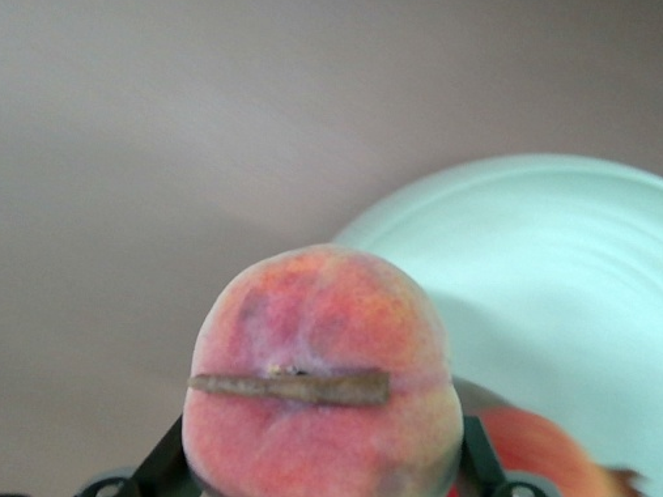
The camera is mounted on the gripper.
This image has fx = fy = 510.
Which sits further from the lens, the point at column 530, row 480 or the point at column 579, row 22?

the point at column 579, row 22

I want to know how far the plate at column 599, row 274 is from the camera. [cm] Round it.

~22 cm

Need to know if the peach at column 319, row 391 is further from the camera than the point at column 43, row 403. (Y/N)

N

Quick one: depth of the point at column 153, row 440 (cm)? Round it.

~25 cm

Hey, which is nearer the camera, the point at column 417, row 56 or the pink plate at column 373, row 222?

pink plate not visible

